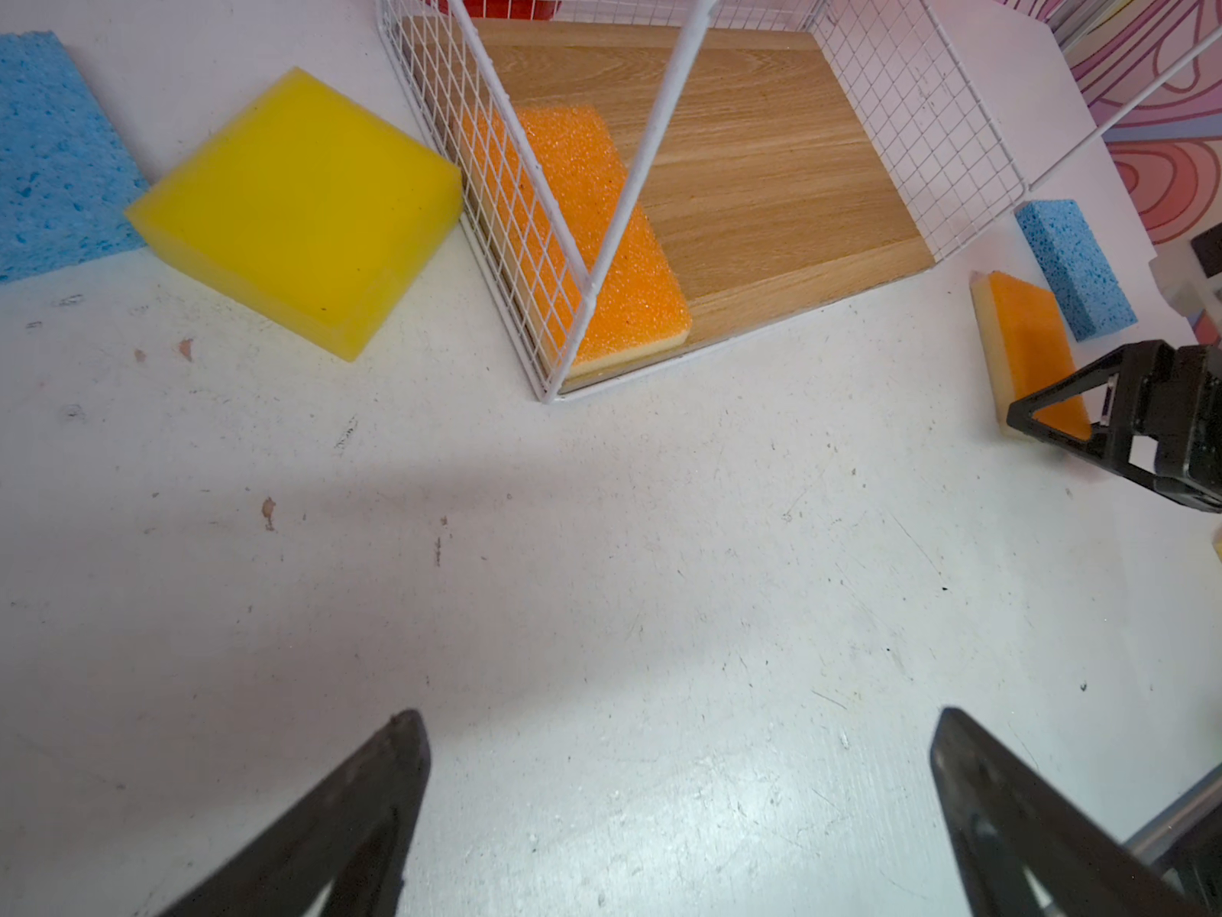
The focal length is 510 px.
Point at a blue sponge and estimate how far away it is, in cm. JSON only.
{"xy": [1098, 313], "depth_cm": 43.0}
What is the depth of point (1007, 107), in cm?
51.5
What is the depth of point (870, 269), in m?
0.329
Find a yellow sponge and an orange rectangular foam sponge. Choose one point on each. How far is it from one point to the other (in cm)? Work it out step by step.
Yellow sponge: at (304, 215), depth ~ 18.9 cm
Orange rectangular foam sponge: at (1022, 326), depth ~ 37.7 cm
Gap across the image ~ 39.1 cm
Depth gap = 37.7 - 18.9 = 18.8 cm
Total distance = sqrt(gap across the image**2 + depth gap**2) = sqrt(39.1**2 + 18.8**2) = 43.4 cm
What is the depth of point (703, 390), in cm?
26.8
